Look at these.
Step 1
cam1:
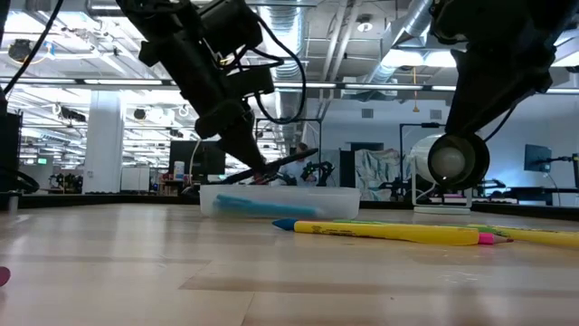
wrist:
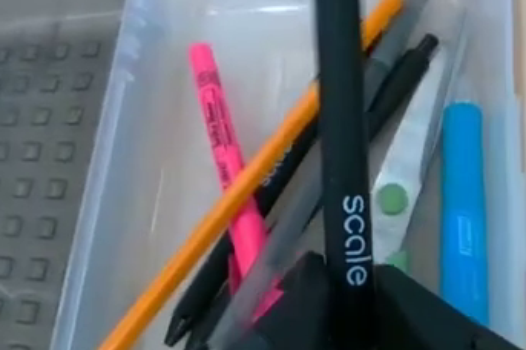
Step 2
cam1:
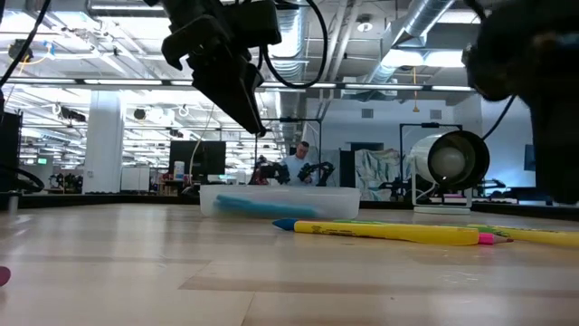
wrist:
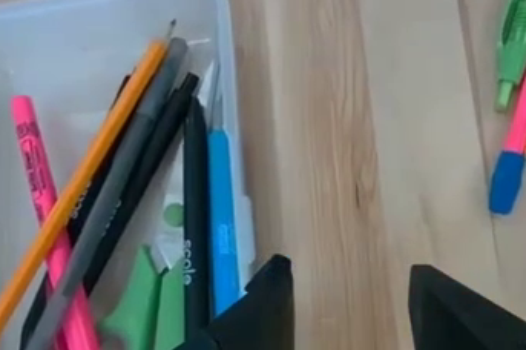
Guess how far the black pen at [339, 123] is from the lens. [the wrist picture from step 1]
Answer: 95 mm
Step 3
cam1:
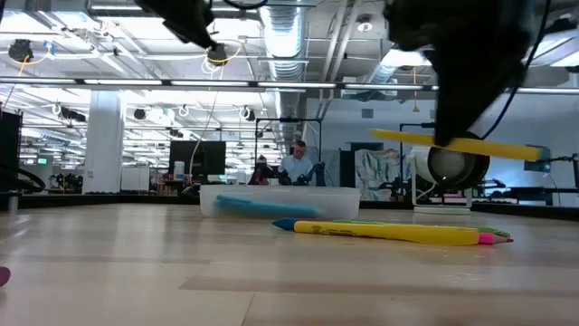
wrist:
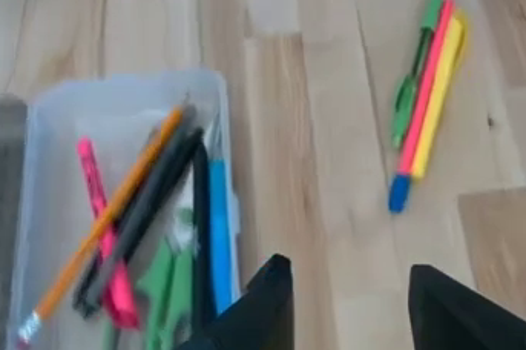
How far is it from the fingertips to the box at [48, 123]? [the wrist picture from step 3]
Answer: 309 mm
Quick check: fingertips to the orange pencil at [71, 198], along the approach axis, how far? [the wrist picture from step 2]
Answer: 96 mm
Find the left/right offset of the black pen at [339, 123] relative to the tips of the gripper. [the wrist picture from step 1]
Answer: 5 mm left
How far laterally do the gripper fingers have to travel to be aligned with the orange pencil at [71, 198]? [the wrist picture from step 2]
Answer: 110 mm left
